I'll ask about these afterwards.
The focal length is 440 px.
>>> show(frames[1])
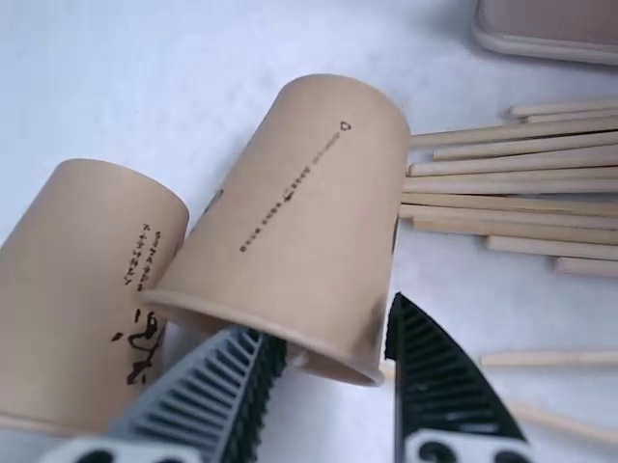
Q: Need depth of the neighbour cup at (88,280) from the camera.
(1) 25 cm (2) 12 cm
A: (2) 12 cm
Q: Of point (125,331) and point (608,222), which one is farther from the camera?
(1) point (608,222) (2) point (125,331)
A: (1) point (608,222)
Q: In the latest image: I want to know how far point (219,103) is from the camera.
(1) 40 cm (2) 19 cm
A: (2) 19 cm
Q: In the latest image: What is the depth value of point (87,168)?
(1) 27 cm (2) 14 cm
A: (2) 14 cm
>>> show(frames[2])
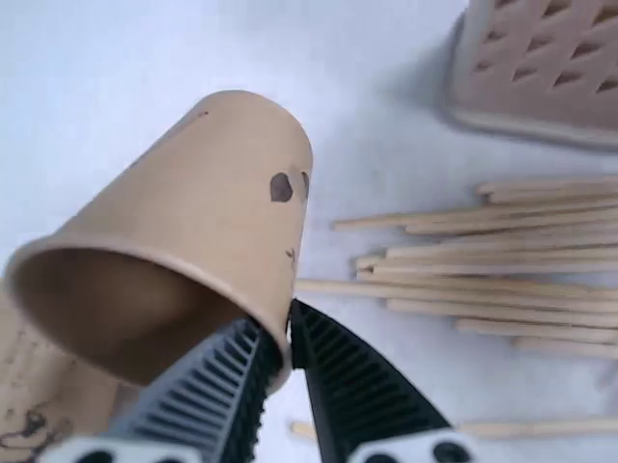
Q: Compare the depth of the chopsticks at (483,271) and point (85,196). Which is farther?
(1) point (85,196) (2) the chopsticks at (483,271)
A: (1) point (85,196)
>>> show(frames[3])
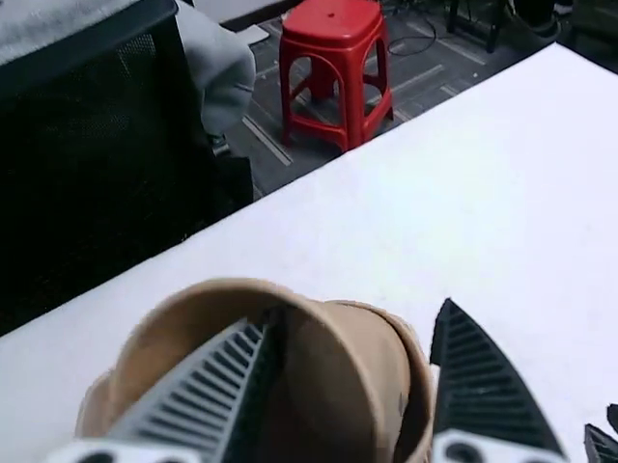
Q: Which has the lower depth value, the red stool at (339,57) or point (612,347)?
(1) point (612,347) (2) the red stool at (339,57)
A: (1) point (612,347)
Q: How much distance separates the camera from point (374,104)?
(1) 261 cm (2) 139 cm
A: (2) 139 cm
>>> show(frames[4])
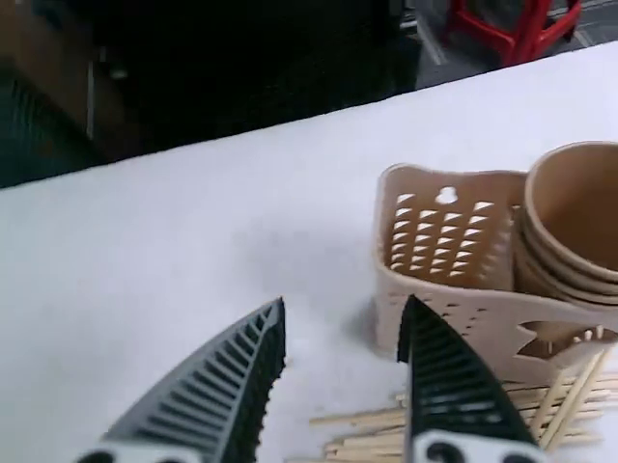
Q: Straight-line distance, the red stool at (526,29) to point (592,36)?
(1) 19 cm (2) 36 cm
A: (2) 36 cm
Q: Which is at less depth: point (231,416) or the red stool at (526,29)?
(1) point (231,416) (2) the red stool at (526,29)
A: (1) point (231,416)
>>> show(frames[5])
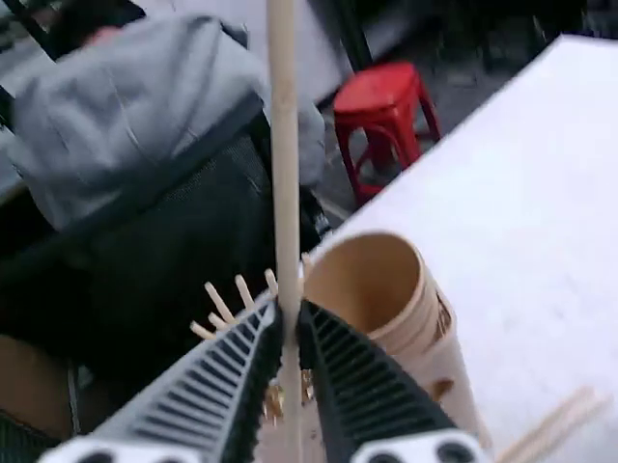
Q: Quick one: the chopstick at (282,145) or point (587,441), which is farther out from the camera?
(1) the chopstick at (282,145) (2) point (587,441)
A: (2) point (587,441)
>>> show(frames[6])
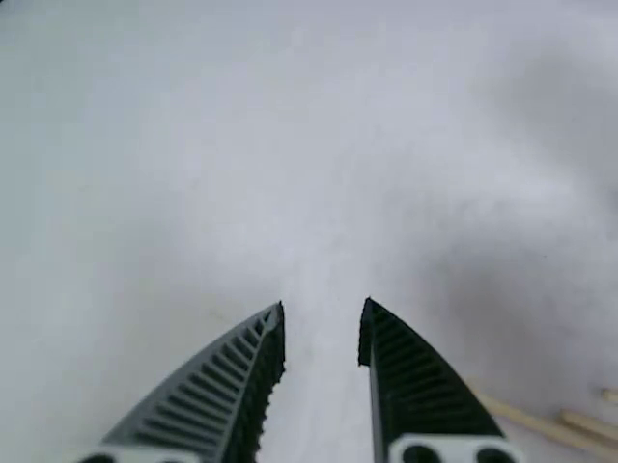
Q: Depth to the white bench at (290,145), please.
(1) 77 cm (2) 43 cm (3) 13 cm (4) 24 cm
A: (4) 24 cm
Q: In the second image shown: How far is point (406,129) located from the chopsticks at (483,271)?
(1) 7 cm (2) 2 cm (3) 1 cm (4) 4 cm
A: (1) 7 cm
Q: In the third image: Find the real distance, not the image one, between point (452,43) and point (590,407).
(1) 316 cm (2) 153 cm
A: (2) 153 cm
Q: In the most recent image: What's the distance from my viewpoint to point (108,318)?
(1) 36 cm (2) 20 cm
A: (2) 20 cm
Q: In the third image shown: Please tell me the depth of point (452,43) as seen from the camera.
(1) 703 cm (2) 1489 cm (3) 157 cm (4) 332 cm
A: (3) 157 cm
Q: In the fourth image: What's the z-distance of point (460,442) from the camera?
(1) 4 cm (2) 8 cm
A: (2) 8 cm
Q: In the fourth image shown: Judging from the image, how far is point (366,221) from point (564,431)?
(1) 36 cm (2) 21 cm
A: (2) 21 cm
